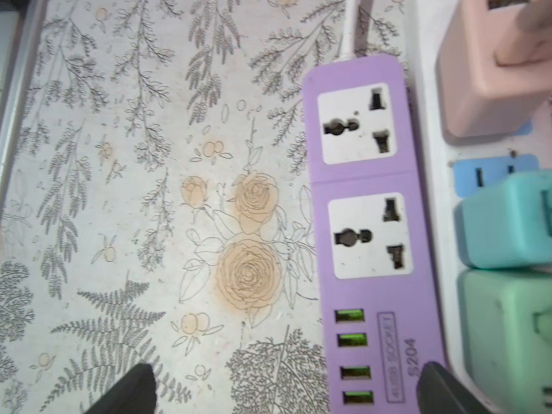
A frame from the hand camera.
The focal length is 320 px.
### To get the purple power strip at (367, 222) over to the pink charger at (494, 70), would it have to go right or left in the image?
Right.

### In screen terms, is the teal charger at (547, 222) up or down from the pink charger at (494, 70)?
Down.

### In this view, are the fingertips located to the left of the teal charger at (547, 222)? Answer yes or no.
Yes.

### Which of the green charger at (533, 348) and the white power strip at (430, 3) is the more distant one from the gripper's fingertips?
The white power strip.

